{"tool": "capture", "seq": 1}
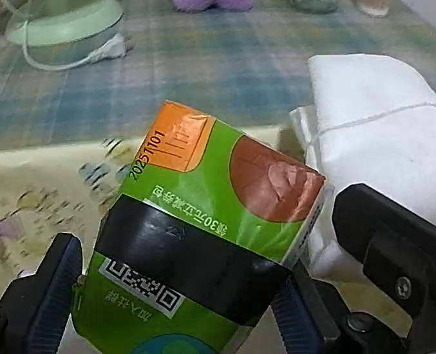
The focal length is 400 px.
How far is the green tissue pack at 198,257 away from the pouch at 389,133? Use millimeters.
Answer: 80 mm.
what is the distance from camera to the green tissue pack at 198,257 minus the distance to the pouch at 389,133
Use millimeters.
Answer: -31 mm.
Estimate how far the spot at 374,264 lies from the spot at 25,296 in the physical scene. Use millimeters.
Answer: 82 mm.
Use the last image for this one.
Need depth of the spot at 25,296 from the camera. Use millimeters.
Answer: 84 mm.
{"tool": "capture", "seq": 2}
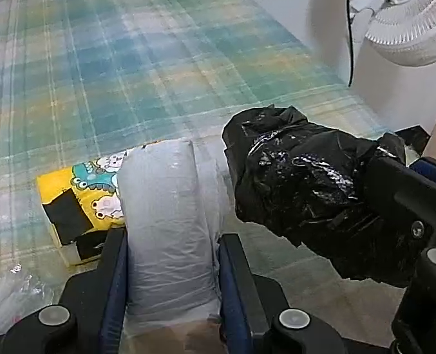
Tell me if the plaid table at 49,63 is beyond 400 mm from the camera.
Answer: No.
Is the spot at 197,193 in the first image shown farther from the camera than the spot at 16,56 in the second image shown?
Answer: No.
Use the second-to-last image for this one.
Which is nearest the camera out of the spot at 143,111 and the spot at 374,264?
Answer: The spot at 374,264.
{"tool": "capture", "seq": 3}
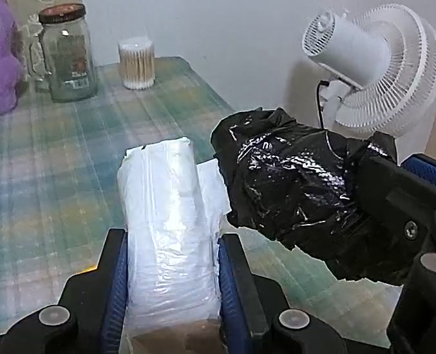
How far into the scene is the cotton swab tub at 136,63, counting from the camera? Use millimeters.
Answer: 579 mm.
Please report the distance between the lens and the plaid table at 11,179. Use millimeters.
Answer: 417 mm.
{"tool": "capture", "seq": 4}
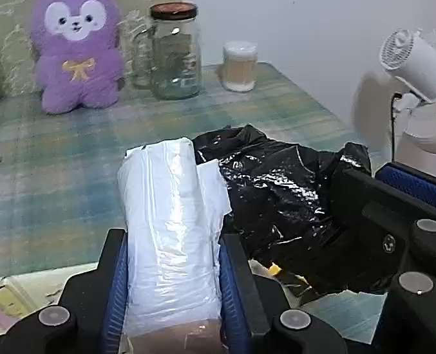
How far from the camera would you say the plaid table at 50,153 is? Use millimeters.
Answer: 476 mm.
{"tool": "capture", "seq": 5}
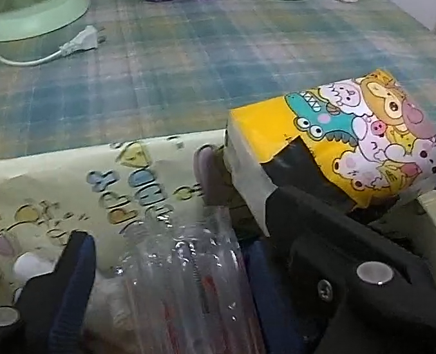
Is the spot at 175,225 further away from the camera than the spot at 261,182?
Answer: Yes.
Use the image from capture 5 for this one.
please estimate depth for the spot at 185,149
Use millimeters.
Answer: 159 mm.
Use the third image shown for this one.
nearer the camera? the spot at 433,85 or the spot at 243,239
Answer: The spot at 243,239.
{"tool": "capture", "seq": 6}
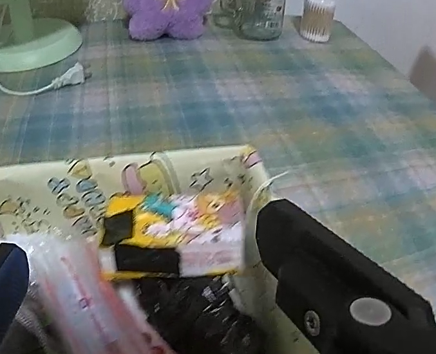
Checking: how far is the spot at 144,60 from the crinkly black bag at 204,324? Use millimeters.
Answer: 425 mm.
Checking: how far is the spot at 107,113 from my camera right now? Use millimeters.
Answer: 430 mm.
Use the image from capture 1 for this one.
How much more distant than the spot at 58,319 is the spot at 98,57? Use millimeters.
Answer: 327 mm.
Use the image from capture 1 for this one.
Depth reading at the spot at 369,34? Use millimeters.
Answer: 502 mm.
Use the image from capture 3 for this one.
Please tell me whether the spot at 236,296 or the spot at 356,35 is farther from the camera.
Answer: The spot at 356,35.
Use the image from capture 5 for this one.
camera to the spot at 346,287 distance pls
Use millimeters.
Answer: 73 mm.
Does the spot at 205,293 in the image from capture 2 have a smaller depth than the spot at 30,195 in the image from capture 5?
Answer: Yes.
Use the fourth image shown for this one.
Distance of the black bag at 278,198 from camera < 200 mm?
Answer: Yes.
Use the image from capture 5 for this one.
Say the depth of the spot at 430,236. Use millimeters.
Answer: 136 mm.
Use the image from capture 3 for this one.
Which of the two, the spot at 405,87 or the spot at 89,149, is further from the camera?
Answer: The spot at 405,87.
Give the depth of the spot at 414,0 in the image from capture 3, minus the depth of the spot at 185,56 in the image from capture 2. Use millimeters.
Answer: 578 mm.
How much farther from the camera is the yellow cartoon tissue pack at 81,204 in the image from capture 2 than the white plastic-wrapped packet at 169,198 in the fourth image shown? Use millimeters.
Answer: 72 mm.
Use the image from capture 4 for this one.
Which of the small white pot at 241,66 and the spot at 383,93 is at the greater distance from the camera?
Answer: The spot at 383,93.
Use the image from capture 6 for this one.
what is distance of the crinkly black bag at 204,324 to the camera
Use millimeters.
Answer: 190 mm.
